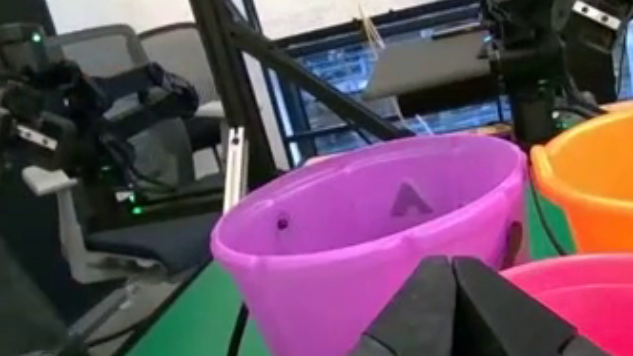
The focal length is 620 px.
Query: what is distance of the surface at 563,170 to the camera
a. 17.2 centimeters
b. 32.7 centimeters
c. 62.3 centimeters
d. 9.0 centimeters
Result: b. 32.7 centimeters
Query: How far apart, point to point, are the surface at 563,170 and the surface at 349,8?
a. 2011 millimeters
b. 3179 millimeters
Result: b. 3179 millimeters
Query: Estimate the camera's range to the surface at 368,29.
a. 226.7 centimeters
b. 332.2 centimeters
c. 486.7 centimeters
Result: b. 332.2 centimeters
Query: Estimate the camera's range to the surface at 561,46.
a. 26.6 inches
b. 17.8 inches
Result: a. 26.6 inches
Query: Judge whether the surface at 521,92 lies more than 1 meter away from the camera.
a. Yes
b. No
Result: b. No
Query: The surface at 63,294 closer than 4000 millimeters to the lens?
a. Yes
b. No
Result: a. Yes
